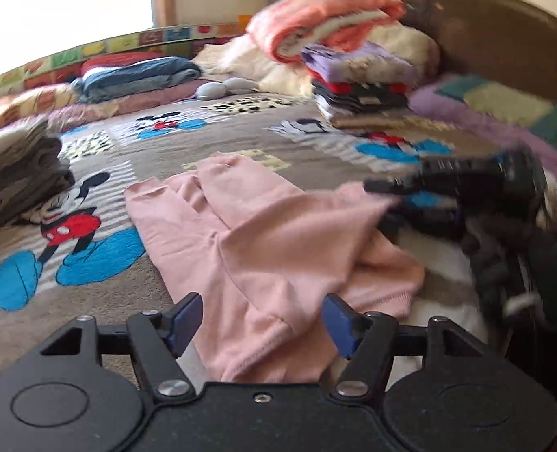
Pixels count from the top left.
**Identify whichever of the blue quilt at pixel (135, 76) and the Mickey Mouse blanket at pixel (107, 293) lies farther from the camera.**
blue quilt

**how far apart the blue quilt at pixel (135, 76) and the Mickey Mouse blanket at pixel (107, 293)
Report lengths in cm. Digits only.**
123.6

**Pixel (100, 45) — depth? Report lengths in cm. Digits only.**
123.7

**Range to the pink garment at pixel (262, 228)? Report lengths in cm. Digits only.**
27.3

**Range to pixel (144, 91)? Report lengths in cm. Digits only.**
115.2

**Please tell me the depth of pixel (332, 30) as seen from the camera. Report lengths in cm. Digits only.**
93.3

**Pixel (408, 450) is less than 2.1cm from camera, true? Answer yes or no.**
no

